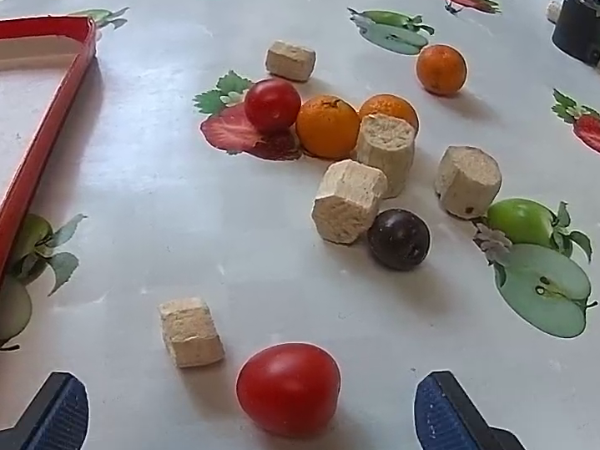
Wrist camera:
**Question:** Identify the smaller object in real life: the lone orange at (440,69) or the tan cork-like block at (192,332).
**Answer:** the tan cork-like block

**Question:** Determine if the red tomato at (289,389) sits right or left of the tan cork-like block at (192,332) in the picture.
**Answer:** right

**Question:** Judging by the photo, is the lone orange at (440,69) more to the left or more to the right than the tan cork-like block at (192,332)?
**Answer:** right

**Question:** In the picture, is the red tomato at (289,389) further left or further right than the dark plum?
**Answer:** left

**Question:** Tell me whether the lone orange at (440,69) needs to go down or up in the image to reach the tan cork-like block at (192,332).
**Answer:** down

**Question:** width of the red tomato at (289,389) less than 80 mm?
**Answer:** yes

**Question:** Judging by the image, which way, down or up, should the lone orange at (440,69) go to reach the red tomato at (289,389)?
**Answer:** down

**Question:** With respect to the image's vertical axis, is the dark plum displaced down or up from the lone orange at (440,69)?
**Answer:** down

